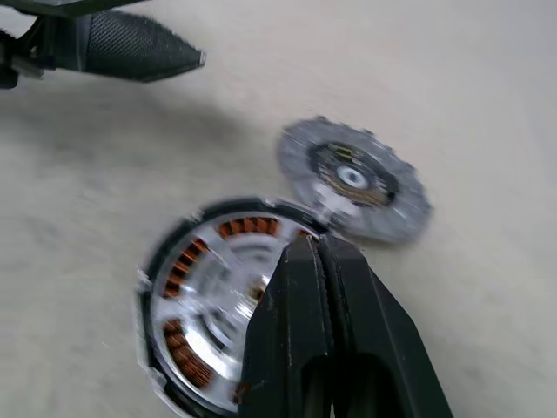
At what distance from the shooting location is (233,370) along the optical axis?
11.7 centimetres

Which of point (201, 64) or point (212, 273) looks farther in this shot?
point (201, 64)

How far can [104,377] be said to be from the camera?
0.442 feet

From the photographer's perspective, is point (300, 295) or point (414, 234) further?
point (414, 234)

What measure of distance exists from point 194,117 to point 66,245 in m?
0.10

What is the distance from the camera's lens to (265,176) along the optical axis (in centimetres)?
20.3

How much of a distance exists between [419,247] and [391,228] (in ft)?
0.07

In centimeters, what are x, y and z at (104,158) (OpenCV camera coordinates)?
(-9.5, -2.9, 19.2)

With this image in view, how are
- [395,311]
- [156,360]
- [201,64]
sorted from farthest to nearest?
[201,64]
[156,360]
[395,311]

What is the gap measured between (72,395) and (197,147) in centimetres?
13.6

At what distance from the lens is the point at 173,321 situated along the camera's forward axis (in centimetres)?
12.5

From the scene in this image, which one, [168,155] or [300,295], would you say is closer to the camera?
[300,295]

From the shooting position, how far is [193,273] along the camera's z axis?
136 millimetres

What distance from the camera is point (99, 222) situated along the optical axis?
171mm

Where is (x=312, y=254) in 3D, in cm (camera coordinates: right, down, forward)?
(0.9, 1.0, 7.9)

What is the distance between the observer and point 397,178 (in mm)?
209

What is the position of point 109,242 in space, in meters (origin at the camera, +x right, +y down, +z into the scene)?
(-0.080, 0.016, 0.166)

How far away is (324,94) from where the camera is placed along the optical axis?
251 millimetres

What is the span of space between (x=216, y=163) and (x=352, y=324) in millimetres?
156

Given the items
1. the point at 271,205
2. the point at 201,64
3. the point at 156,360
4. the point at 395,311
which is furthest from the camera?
the point at 201,64

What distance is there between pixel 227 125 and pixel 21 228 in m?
0.12

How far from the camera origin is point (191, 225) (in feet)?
0.47

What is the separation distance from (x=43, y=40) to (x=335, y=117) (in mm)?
171
